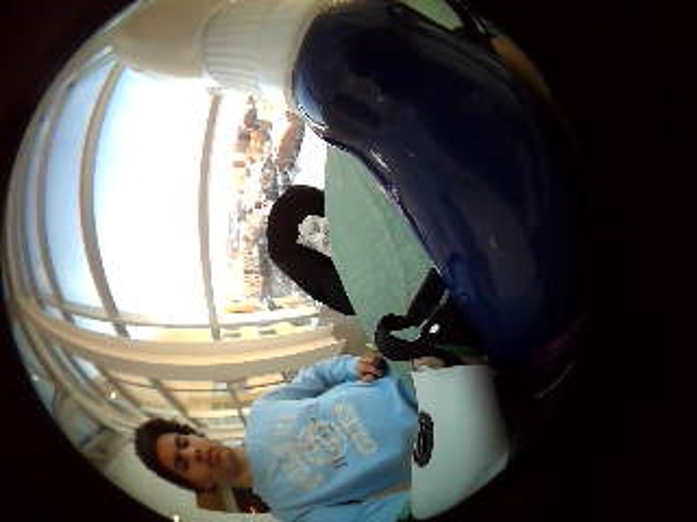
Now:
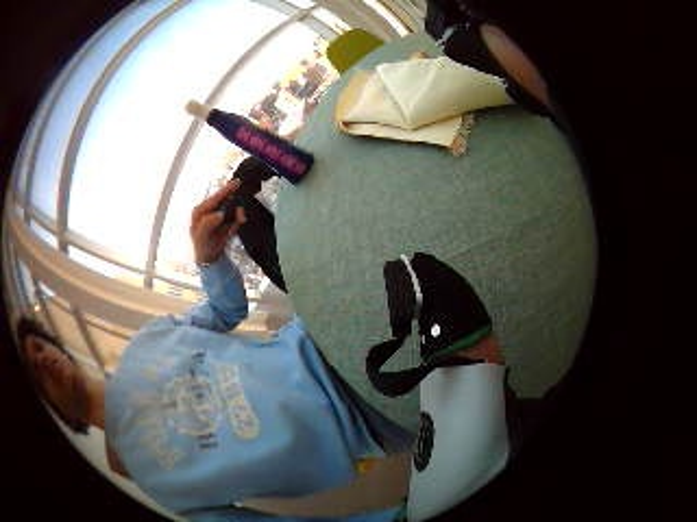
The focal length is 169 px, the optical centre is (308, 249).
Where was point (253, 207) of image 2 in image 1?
[299, 251]
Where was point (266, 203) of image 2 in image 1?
[311, 245]
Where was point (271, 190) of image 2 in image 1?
[310, 229]
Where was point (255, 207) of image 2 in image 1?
[301, 250]
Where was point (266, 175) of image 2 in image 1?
[301, 215]
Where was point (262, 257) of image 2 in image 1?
[325, 296]
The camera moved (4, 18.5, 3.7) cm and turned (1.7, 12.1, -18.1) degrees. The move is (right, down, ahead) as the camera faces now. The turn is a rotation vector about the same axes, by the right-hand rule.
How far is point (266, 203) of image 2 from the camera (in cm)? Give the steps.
Match in image 1: (311, 245)
Lens distortion: small
Without the rotation = (311, 245) rotated by (-1.7, -12.1, 18.1) degrees = (276, 245)
Parallax in y = 245 - 203 = 42 px
Pixels from centre = 245 - 249 = -4 px
Depth = (focal length · move down - pixels from centre · move ahead) / parallax = (169 · 18.5 - (-4) · 3.7) / 42 = (3126.5 - (-14.8)) / 42 = 3141.3 / 42 = 74.8 cm
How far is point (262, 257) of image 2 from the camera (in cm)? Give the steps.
Match in image 1: (325, 296)
Lens distortion: small
Without the rotation = (325, 296) rotated by (-1.7, -12.1, 18.1) degrees = (273, 299)
Parallax in y = 299 - 257 = 42 px
Pixels from centre = 299 - 249 = 50 px
Depth = (focal length · move down - pixels from centre · move ahead) / parallax = (169 · 18.5 - 50 · 3.7) / 42 = (3126.5 - 185) / 42 = 2941.5 / 42 = 70.0 cm
